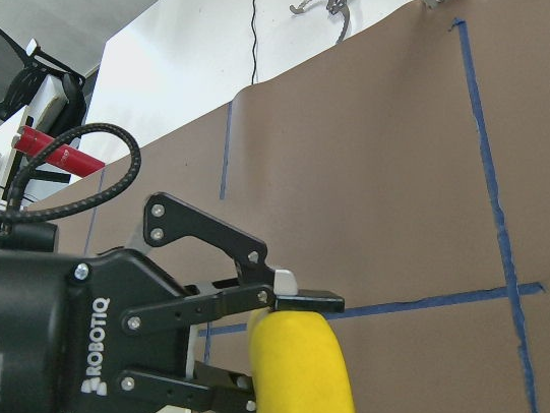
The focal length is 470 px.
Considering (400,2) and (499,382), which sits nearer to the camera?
(499,382)

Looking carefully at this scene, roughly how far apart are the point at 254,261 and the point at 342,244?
341 mm

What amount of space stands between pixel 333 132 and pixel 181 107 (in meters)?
0.602

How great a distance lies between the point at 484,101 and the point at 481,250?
0.168 m

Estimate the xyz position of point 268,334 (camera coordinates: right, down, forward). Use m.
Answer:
(-0.003, 0.059, 0.216)

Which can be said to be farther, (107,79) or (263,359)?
(107,79)

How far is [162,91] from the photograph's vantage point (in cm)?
123.4

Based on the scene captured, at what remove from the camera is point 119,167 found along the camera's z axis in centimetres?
100.1

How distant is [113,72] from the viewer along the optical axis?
1.500 meters

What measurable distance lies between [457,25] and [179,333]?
519 mm

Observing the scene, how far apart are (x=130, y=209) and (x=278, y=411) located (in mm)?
780

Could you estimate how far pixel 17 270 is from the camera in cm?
19.6

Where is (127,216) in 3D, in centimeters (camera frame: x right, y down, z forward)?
(-28.4, 1.9, 91.0)

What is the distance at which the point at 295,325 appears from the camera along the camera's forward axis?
0.216m

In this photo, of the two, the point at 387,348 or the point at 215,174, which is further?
the point at 215,174

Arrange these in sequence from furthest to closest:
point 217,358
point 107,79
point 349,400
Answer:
point 107,79
point 217,358
point 349,400

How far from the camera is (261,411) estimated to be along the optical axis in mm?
199

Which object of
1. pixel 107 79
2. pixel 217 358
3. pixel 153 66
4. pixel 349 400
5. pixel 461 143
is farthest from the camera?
pixel 107 79

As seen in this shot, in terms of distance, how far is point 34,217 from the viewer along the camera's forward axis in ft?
0.723

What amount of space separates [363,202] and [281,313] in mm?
359

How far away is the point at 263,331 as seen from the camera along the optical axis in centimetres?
21.9

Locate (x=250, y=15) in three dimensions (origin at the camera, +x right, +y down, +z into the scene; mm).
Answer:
(-56, -438, 1079)

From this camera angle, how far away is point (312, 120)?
0.671 m
